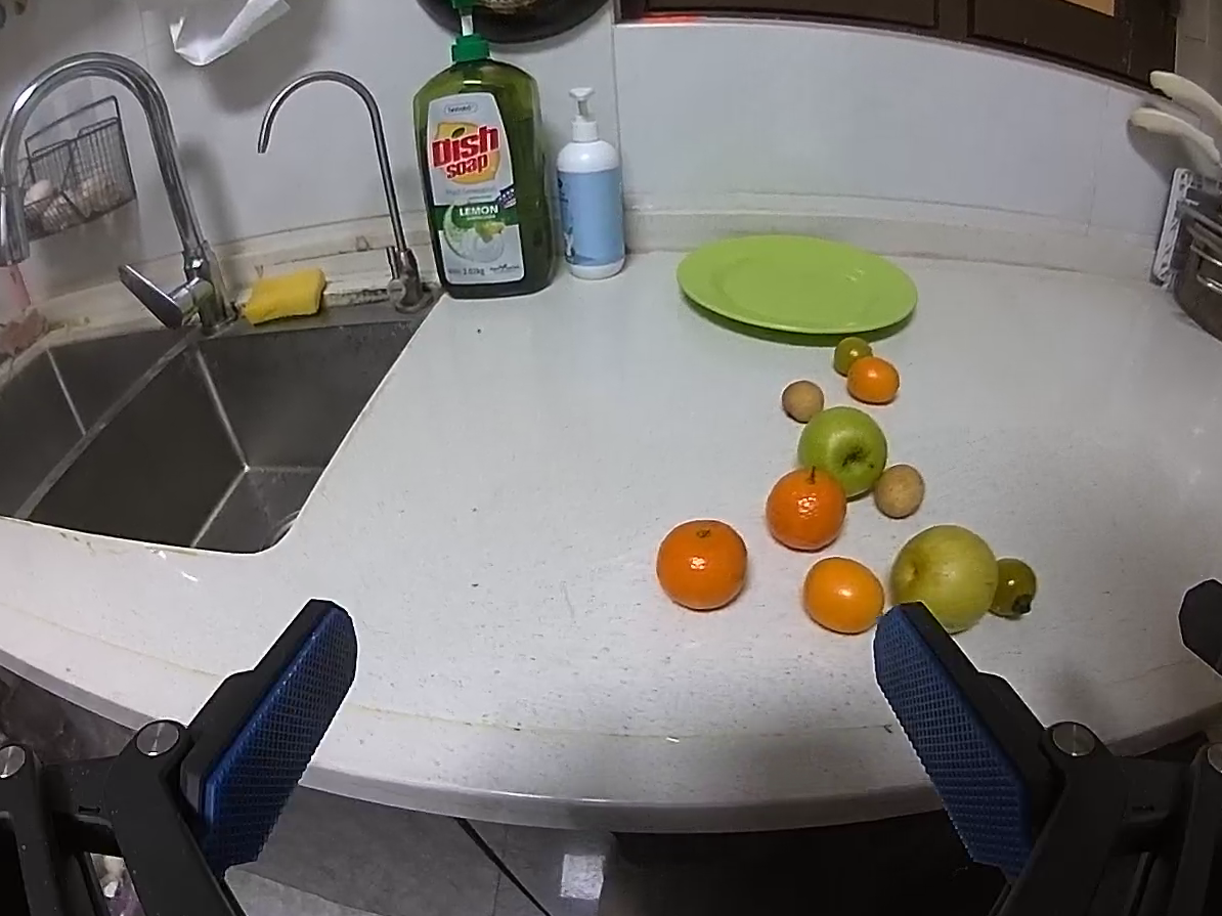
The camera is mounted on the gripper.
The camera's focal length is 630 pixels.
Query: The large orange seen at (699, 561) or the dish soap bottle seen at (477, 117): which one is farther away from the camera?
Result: the dish soap bottle
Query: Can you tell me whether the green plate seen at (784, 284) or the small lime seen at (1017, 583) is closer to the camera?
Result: the small lime
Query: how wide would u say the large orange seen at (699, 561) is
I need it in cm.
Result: around 4 centimeters
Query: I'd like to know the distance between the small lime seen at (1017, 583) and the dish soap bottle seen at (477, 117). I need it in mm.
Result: around 517 millimeters
